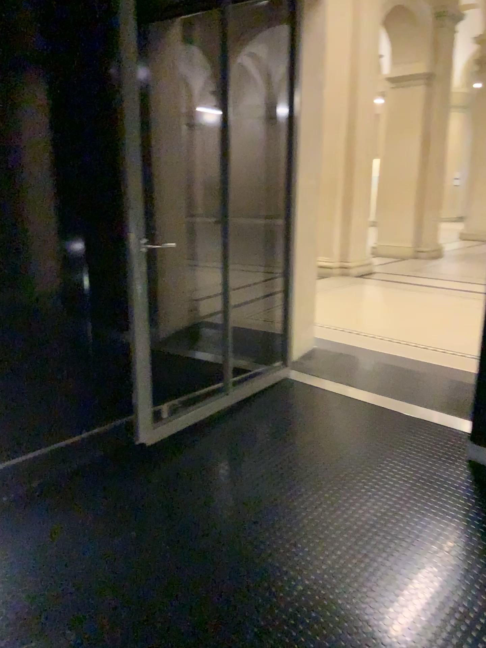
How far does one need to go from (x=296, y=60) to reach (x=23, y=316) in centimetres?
260

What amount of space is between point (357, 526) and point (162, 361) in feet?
4.62

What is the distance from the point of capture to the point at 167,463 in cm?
275

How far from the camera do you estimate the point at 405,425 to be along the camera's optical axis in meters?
3.06

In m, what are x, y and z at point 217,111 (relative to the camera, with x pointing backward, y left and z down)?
(-2.93, 0.13, -1.12)

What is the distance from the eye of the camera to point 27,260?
7.95ft

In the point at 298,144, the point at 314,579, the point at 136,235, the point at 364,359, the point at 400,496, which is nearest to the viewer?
the point at 314,579

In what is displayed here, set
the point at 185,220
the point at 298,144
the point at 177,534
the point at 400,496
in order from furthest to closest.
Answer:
the point at 298,144
the point at 185,220
the point at 400,496
the point at 177,534

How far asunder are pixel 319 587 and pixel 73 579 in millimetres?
907

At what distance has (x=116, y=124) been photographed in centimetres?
263

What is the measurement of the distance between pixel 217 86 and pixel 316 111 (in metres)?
1.26

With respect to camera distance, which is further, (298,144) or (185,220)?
(298,144)

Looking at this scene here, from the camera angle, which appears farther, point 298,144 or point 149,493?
point 298,144

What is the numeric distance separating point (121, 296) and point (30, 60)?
1146 mm

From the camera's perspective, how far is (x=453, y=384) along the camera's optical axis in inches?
141

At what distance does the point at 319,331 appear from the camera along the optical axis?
16.1 ft

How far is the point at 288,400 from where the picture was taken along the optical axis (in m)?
3.44

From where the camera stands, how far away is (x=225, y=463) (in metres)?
2.74

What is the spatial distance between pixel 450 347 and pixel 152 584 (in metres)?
3.32

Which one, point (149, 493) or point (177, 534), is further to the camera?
point (149, 493)

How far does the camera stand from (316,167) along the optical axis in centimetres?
409

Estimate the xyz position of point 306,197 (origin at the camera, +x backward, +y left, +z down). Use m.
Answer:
(-4.06, -0.48, -0.90)

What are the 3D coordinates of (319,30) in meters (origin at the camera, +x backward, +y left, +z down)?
(-3.88, -0.55, -2.07)
